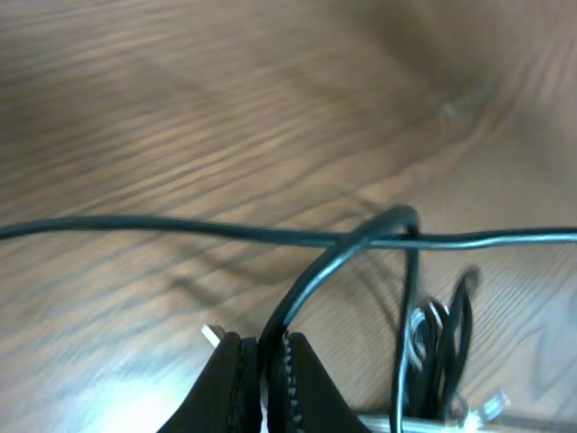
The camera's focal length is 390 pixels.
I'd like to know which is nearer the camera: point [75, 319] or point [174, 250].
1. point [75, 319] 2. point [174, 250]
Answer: 1
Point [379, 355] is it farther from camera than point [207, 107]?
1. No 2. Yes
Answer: 2
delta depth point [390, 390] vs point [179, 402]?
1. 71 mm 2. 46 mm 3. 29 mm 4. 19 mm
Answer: 1
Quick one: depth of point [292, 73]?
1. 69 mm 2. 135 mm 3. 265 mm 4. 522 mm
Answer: 3
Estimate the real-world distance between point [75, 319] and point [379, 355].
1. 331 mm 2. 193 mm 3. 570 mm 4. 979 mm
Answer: 2
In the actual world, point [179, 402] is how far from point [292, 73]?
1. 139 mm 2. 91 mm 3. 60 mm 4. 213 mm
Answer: 4
